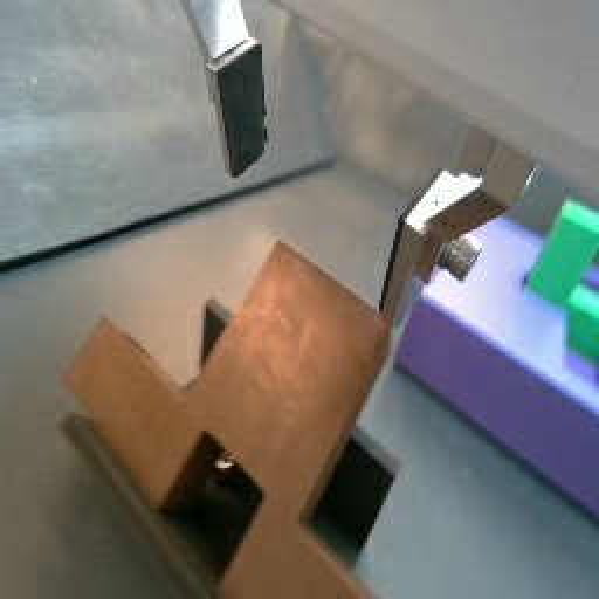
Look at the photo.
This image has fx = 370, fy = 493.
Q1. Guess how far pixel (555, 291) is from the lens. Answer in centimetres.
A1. 29.7 centimetres, roughly.

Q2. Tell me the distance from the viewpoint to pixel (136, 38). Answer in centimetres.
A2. Depth: 36.6 centimetres.

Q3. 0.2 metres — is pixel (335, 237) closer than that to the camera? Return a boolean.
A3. false

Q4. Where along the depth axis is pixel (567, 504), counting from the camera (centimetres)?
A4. It's roughly 23.7 centimetres from the lens.

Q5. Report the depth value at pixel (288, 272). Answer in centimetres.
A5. I'd say 16.4 centimetres.

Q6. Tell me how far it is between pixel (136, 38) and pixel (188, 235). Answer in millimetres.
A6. Straight line: 164 millimetres.

